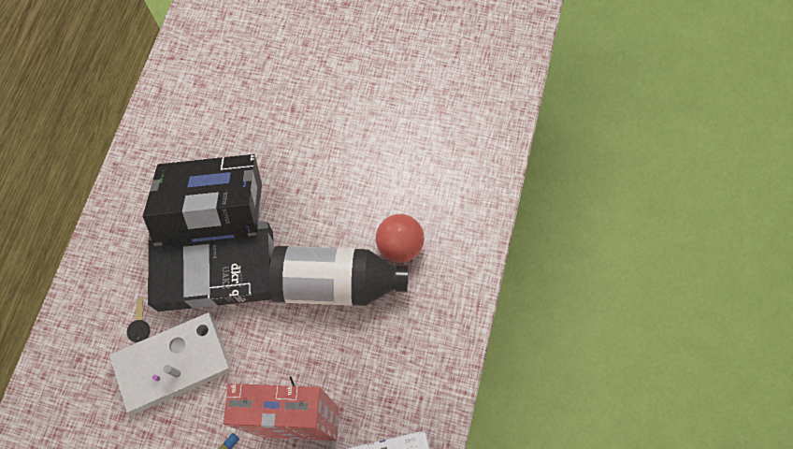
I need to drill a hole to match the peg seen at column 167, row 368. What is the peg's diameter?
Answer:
9mm
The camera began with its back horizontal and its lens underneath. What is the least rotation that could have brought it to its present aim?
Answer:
20 degrees
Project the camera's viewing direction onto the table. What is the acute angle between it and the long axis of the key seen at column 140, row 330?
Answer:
8 degrees
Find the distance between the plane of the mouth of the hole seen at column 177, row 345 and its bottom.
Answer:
8mm
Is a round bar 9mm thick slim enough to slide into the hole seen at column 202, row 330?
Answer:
Yes
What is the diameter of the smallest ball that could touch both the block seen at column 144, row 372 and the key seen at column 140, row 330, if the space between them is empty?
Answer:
6mm
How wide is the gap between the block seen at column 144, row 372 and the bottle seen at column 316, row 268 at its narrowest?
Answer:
72mm
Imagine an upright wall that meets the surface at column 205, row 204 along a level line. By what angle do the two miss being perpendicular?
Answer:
28 degrees
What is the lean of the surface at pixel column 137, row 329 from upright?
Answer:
90 degrees
